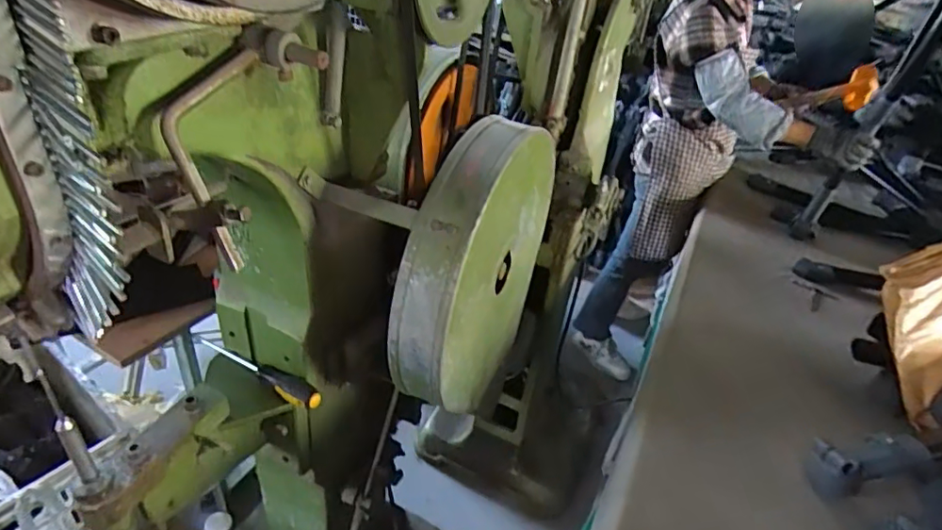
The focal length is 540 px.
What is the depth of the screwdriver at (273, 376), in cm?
78.8
